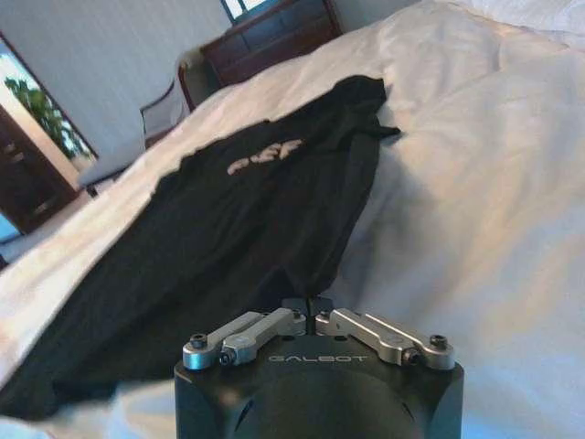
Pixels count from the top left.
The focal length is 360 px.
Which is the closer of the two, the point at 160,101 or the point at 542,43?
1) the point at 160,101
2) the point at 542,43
2
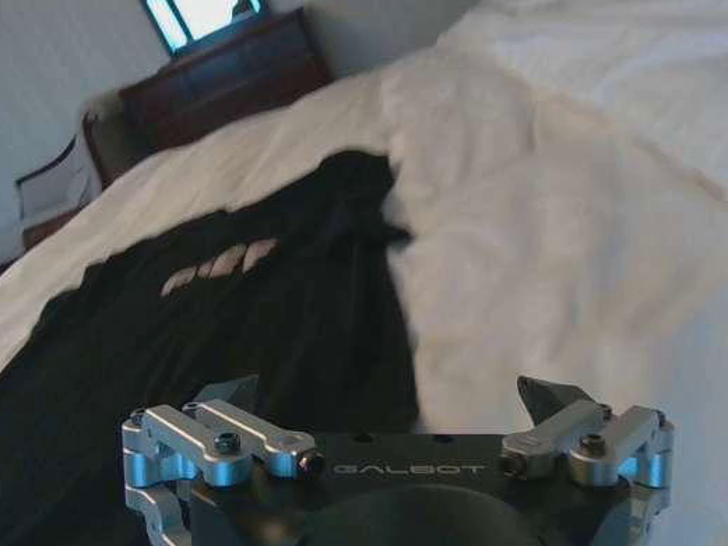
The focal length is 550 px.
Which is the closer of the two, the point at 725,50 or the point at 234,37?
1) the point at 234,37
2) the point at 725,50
2
